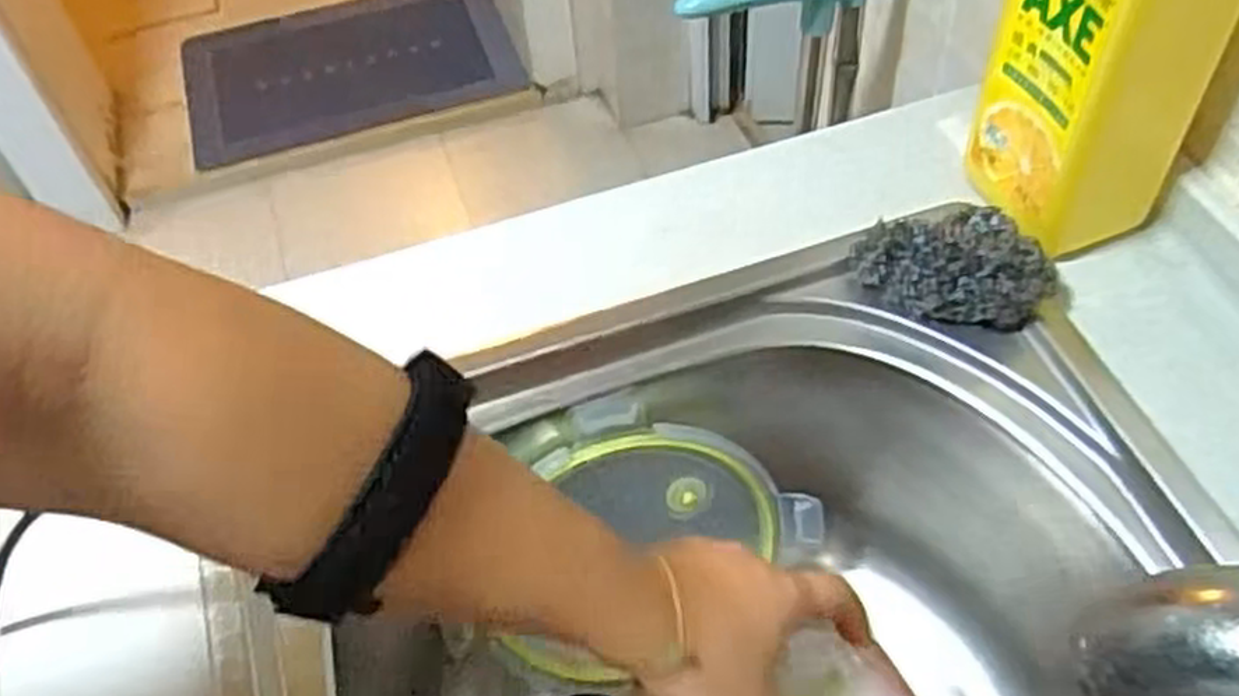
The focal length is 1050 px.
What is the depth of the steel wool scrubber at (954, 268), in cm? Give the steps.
Opposite edges: (849, 257), (1059, 283)
Actual size ≈ 10.7 cm
Size in the image = √((1059 - 849)² + (283 - 257)²) = 212 px
Distance from the camera = focal length · actual size / size in the image = 1050 · 10.7 / 212 = 53.0 cm
